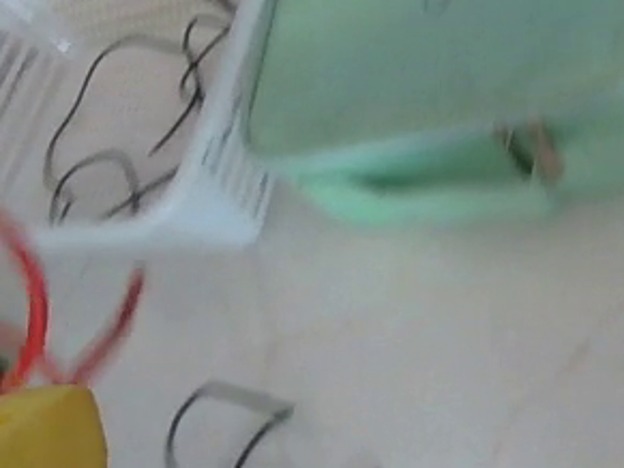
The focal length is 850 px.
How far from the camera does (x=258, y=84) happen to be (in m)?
0.488

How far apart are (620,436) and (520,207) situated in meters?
0.116

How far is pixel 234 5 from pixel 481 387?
38.0 centimetres

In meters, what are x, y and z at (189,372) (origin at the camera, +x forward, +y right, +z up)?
(0.550, -0.073, -0.083)

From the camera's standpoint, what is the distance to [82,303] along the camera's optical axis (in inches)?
25.38

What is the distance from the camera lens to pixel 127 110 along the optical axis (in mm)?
710

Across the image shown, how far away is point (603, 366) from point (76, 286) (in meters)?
0.409

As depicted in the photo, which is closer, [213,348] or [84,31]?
[213,348]

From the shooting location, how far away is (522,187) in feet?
1.292

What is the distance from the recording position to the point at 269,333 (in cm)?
52.4

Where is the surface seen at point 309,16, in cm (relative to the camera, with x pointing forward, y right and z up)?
(49.0, -0.1, 12.7)

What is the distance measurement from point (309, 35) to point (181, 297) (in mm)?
203

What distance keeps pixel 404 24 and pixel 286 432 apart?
0.232 m

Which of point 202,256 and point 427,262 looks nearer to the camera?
point 427,262

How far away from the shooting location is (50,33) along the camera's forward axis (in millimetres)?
765

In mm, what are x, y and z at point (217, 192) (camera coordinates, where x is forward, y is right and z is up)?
(496, -52, 25)

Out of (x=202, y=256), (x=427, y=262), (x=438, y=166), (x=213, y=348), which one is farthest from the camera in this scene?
(x=202, y=256)

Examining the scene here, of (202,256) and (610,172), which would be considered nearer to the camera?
(610,172)

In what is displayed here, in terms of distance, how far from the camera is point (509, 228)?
451 mm

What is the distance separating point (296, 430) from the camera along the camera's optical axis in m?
0.481

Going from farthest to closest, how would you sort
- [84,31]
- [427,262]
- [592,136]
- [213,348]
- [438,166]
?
[84,31]
[213,348]
[427,262]
[438,166]
[592,136]

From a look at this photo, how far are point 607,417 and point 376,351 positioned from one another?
13.7 cm

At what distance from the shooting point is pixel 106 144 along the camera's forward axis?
2.309 feet
